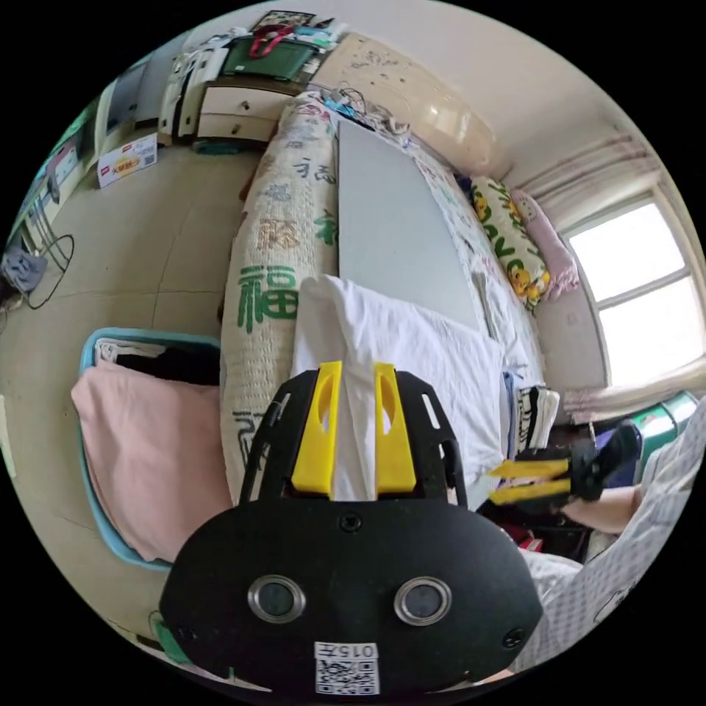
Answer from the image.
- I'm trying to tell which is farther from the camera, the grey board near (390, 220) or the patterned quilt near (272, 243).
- The grey board is deeper.
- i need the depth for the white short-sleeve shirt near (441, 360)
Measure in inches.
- I'd estimate 18 inches.
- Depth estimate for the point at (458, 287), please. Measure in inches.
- Looks like 24 inches.
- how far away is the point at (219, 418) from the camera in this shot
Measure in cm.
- 31 centimeters.
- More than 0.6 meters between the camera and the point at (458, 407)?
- No.
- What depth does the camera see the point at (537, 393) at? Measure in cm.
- It's roughly 58 centimeters from the lens.
